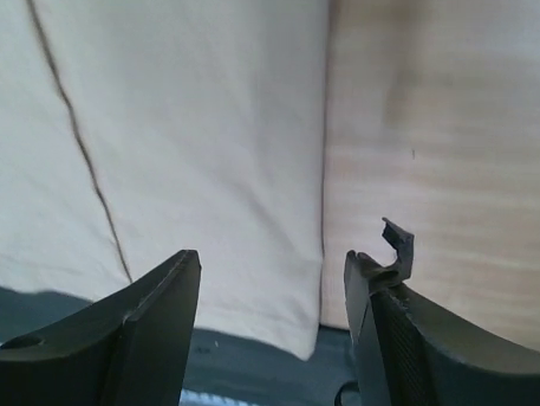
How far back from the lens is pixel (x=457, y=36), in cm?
15.0 centimetres
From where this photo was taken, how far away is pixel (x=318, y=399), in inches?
12.7 inches
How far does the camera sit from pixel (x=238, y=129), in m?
0.200 metres
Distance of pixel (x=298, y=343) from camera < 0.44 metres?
yes
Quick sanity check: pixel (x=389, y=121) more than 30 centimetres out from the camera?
no
